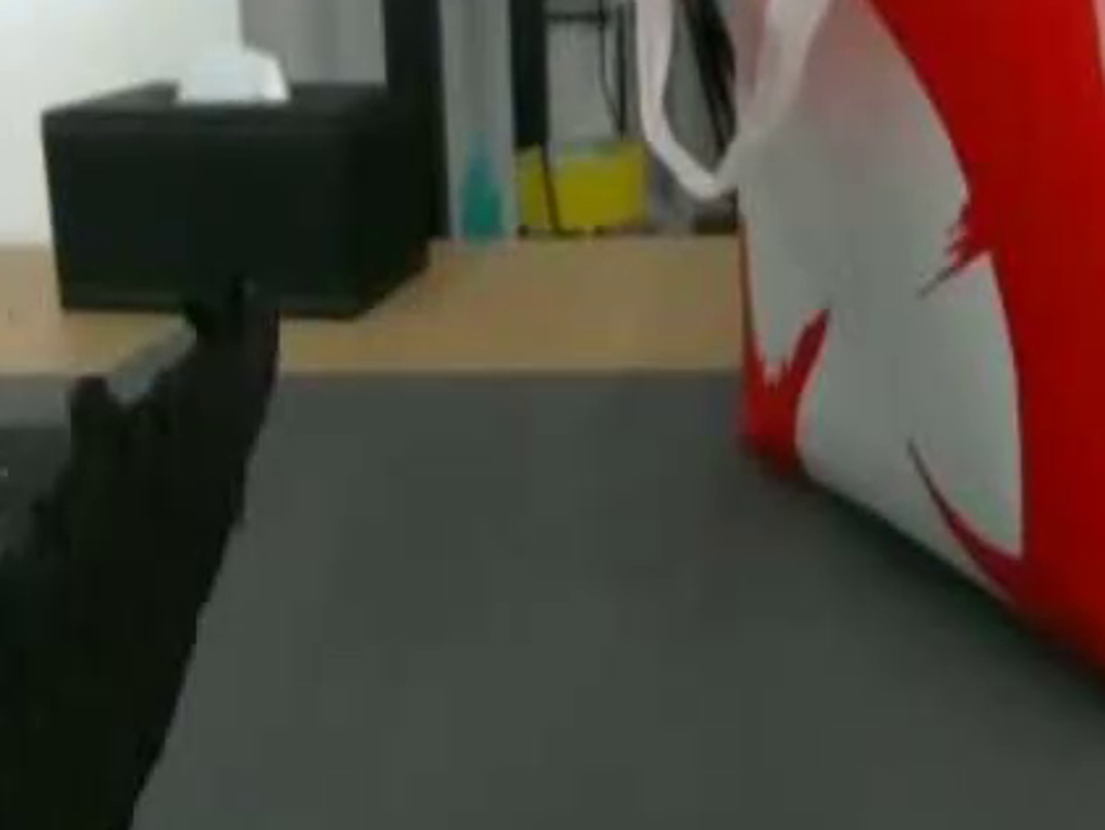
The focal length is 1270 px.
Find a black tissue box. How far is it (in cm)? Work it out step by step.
Location: (294, 195)
Edges: (51, 200), (428, 200)
Span in the image = 428 − 51 = 377 px
True span ≈ 22.6 cm
Distance from the camera = focal length × true span ÷ span in the image = 1270 × 22.6 ÷ 377 = 76.1 cm
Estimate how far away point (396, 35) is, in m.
1.044
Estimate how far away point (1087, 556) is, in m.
0.378
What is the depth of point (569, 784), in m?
0.377
